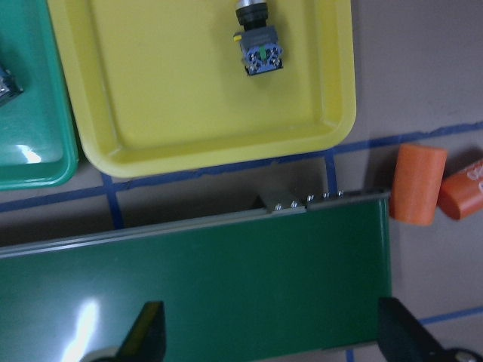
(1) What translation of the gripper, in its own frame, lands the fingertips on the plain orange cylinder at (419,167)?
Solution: 0.162 m right, 0.050 m up and 0.194 m forward in the gripper frame.
